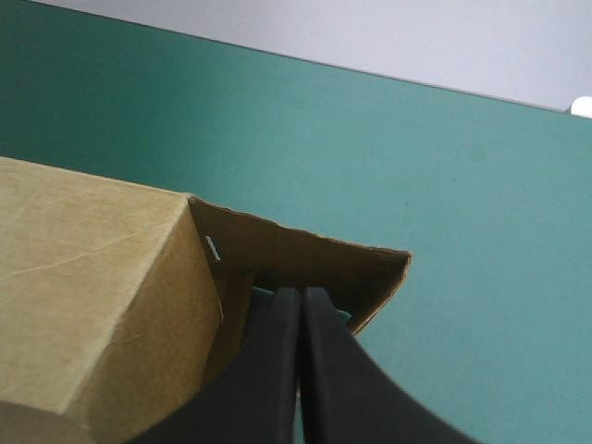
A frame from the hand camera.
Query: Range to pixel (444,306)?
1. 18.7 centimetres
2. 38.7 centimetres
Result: 2
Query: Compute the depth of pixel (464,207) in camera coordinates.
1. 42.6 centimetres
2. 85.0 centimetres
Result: 1
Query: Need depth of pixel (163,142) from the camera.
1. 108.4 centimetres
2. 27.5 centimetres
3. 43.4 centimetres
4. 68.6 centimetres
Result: 3
